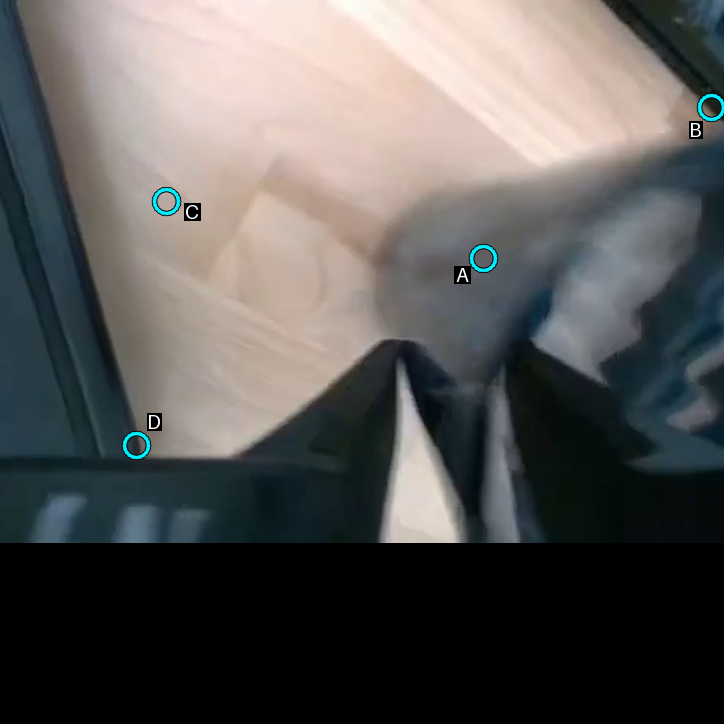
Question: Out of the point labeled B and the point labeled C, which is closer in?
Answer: The point labeled C

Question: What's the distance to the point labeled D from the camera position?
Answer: ~14 cm

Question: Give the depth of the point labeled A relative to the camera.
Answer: ~17 cm

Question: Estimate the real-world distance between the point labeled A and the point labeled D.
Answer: ~12 cm

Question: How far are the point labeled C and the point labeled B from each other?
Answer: ~20 cm

